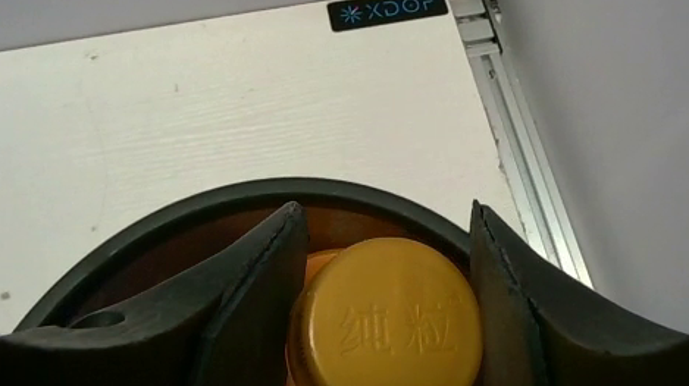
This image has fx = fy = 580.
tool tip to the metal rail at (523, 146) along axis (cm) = 25.2
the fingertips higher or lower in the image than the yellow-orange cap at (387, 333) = higher
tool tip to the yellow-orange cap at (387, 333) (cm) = 4.6
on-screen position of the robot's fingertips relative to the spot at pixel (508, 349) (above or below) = above
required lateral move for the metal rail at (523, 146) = right
